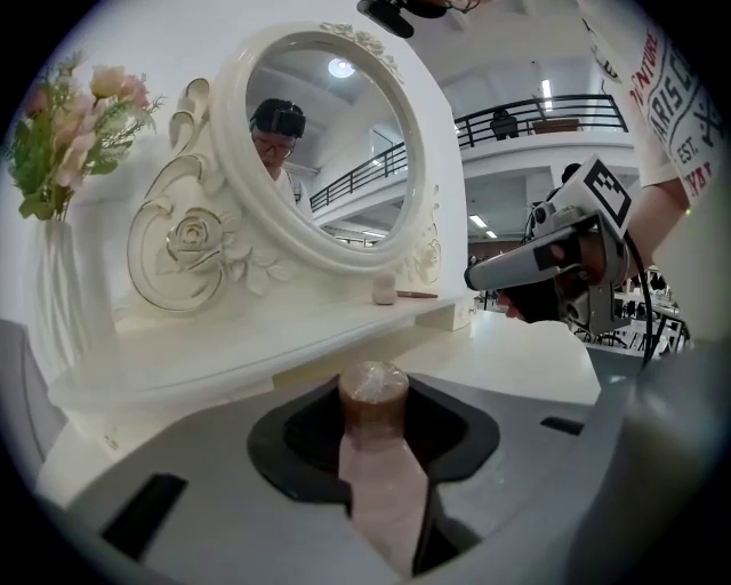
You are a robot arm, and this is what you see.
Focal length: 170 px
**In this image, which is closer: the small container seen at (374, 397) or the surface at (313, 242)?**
Of the small container seen at (374, 397) and the surface at (313, 242), nearest the camera position is the small container seen at (374, 397).

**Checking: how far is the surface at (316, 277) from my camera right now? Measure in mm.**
The surface at (316, 277) lies at roughly 261 mm from the camera.

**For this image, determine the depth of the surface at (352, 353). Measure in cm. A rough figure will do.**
The surface at (352, 353) sits 30 cm from the camera.

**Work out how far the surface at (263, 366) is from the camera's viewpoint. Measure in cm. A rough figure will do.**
The surface at (263, 366) lies at roughly 11 cm from the camera.

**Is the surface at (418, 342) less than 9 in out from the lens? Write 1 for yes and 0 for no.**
0

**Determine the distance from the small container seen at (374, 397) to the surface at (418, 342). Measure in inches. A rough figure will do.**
Between the small container seen at (374, 397) and the surface at (418, 342), the distance is 12 in.

